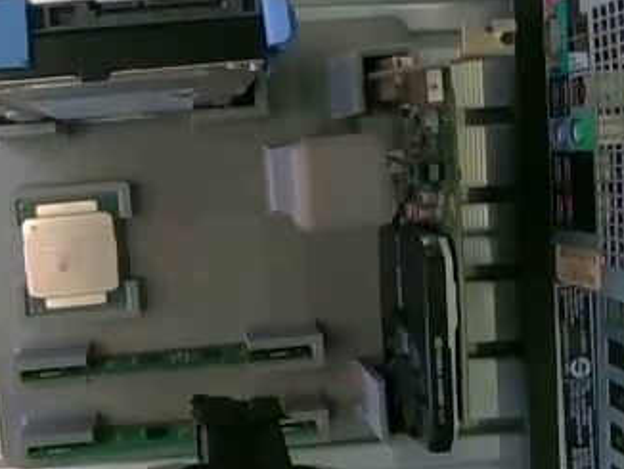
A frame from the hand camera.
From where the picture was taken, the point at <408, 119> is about 13 in away.
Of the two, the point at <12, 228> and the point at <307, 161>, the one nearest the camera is the point at <307, 161>.
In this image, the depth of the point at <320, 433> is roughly 14 in.
